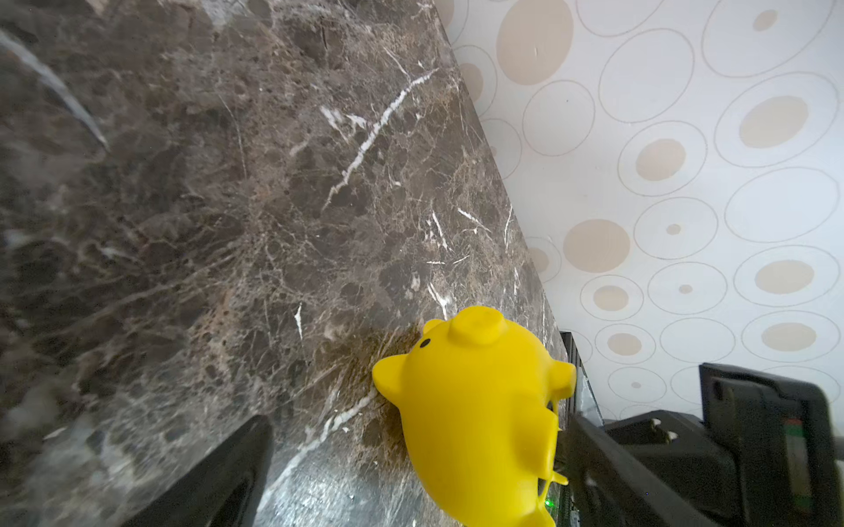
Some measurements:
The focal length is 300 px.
Operator: Test item: indicate whether the yellow piggy bank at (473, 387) is located left or right of the gripper.
Robot: right
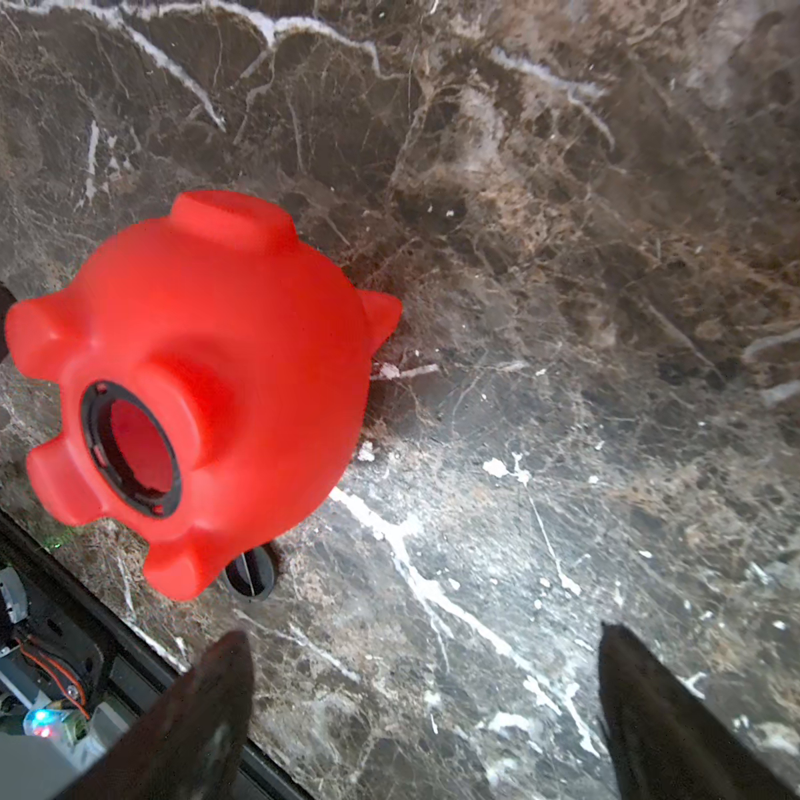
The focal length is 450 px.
Operator: Test item: indicate whether the red rounded plastic piggy bank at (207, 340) is located left or right of the gripper.
Robot: left
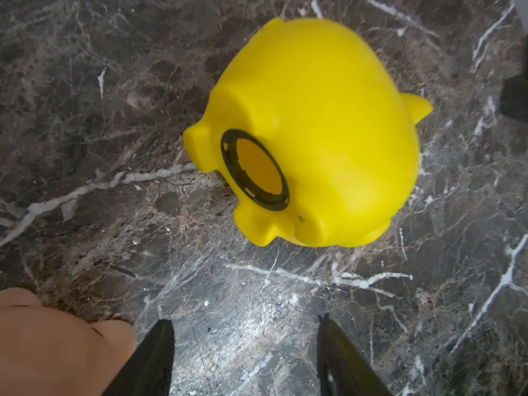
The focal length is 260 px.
Operator: Test item: indicate whether the yellow rounded plastic piggy bank is located left or right of the gripper.
Robot: right
